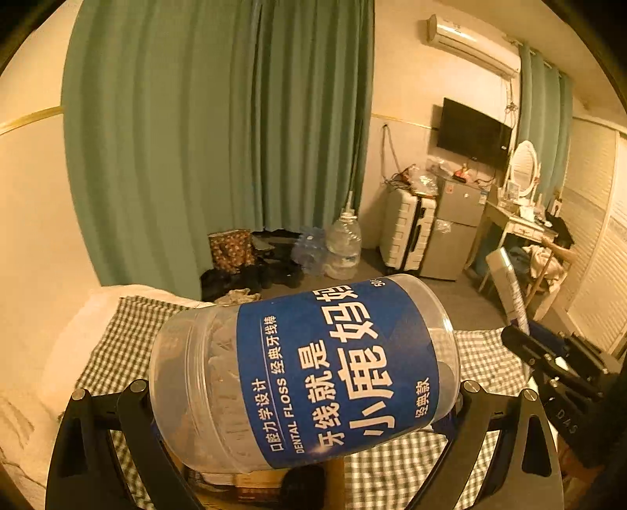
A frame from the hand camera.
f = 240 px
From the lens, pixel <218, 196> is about 1.451 m away.
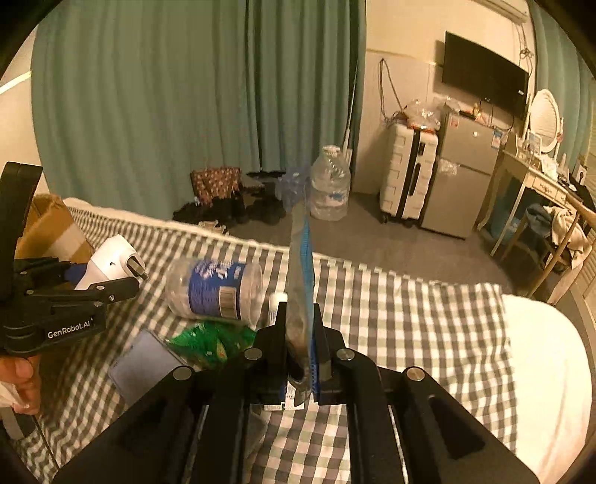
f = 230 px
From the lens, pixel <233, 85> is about 1.323 m away.
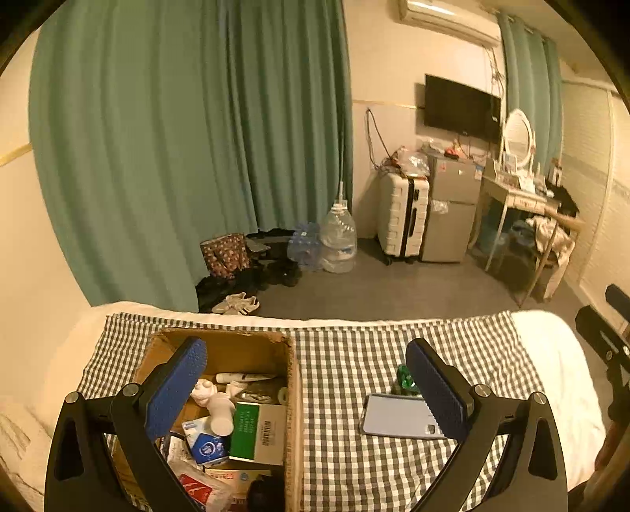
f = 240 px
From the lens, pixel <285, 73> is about 1.361 m away.
